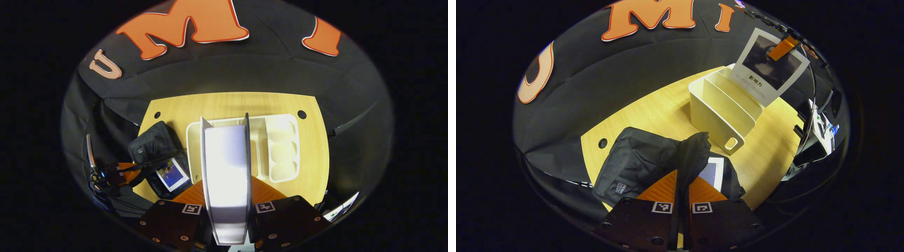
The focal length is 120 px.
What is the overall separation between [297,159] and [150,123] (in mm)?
794

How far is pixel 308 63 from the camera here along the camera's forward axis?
24.8 centimetres

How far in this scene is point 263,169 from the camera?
1.339 feet

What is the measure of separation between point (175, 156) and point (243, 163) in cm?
44.9

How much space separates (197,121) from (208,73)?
27.0 cm

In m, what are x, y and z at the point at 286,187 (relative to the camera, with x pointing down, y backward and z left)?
(0.290, -0.370, -0.266)

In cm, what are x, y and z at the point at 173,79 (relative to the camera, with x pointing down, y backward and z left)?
(-25.7, -43.2, 23.3)

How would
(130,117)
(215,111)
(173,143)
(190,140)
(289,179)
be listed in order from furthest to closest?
1. (130,117)
2. (215,111)
3. (173,143)
4. (190,140)
5. (289,179)

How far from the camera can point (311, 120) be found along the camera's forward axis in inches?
18.01

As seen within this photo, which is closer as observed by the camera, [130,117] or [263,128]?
[263,128]

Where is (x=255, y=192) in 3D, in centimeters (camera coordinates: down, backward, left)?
(7.1, -9.1, -3.0)

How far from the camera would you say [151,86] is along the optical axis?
0.469 metres

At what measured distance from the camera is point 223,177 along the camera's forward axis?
0.278ft

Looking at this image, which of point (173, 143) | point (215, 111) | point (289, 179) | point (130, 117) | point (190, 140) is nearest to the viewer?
point (289, 179)

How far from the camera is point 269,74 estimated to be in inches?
15.01

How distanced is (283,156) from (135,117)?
118.4 centimetres

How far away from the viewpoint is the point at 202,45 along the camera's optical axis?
23.8 cm

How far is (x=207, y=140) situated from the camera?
9.5 cm

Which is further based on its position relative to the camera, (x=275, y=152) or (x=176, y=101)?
(x=176, y=101)

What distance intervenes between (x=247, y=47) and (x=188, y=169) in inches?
21.93

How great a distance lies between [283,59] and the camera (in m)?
0.268

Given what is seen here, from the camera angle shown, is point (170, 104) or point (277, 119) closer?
point (277, 119)

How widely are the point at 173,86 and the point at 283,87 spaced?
0.552 m
